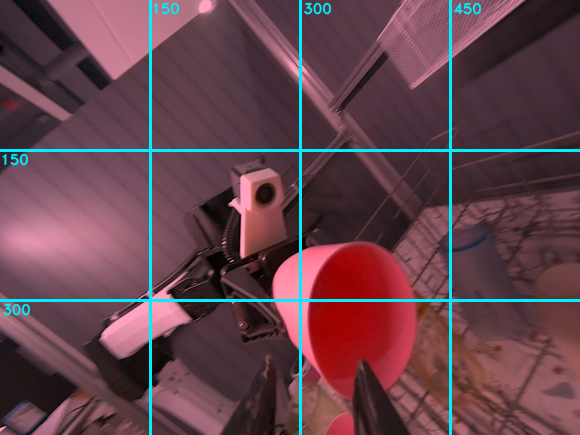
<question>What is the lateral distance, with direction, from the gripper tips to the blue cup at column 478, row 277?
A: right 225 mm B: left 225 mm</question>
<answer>A</answer>
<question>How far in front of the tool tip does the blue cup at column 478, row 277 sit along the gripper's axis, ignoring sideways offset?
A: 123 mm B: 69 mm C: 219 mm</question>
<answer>C</answer>
